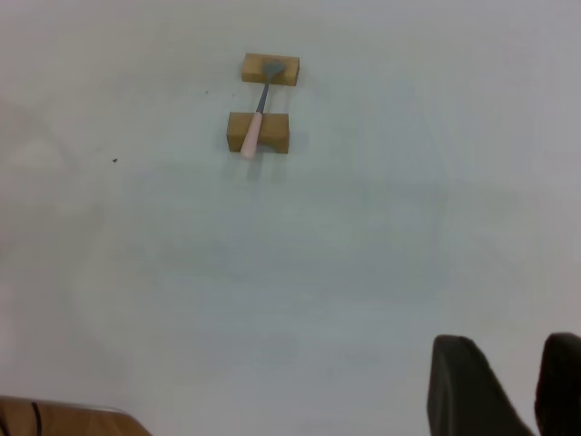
- At what distance from the camera does the point at (117,93) appear? Tell me briefly.
- The point at (117,93) sits about 61.3 centimetres away.
- Tell which is farther away: the point at (470,16) or the point at (109,215). Tell me briefly.
- The more distant is the point at (470,16).
- hey which is further back, the point at (445,329) or the point at (525,36)
Tell me briefly.
- My answer is the point at (525,36).
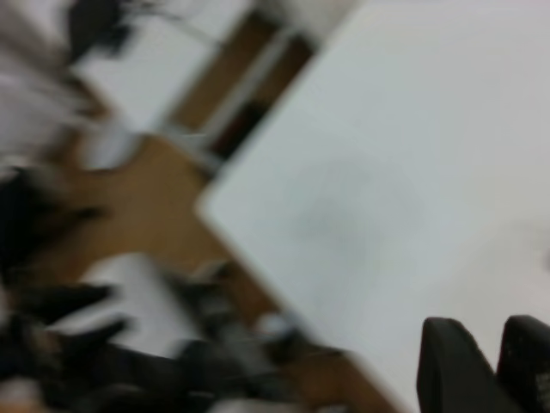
- At what distance from the camera does the point at (335,194) appear? Tell me briefly.
- The point at (335,194) sits about 84.7 centimetres away.
- Tell which is farther away: the point at (103,253) or the point at (184,41). Tell me briefly.
- The more distant is the point at (103,253).
- hey which is further back, the point at (548,290) or the point at (144,240)
Tell me briefly.
- My answer is the point at (144,240).
